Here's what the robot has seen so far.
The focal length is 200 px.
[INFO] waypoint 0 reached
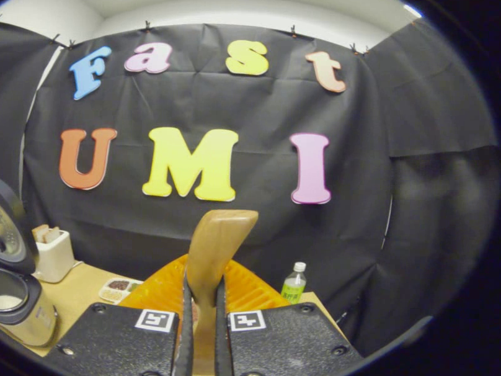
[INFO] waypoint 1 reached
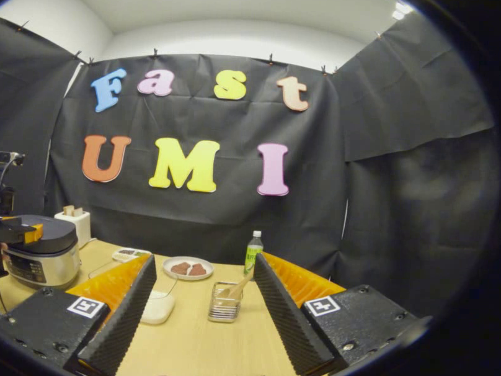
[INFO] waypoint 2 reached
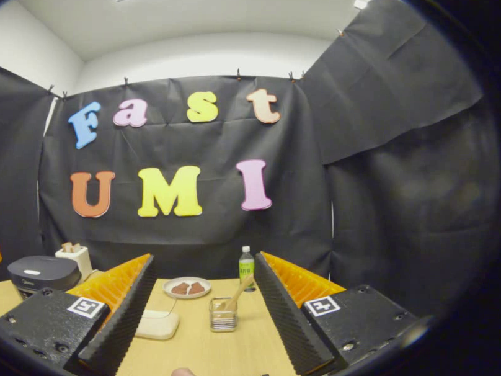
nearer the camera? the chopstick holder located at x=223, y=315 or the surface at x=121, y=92 the chopstick holder located at x=223, y=315
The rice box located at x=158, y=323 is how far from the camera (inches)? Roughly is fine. 16 inches
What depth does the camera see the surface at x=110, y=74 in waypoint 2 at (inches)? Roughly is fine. 55 inches
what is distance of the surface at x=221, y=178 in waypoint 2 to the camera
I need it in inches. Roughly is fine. 43 inches
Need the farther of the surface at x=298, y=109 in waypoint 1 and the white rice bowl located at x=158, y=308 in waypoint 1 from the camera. the surface at x=298, y=109 in waypoint 1
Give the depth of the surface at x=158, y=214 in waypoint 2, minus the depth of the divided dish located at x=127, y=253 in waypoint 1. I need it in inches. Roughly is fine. 11 inches
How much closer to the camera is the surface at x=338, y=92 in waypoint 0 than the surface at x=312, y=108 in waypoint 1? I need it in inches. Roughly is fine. 12 inches
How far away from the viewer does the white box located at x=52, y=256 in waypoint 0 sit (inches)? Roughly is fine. 14 inches
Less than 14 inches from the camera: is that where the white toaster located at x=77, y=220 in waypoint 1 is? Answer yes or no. no
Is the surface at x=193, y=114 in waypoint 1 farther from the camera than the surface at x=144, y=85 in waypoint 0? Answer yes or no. yes
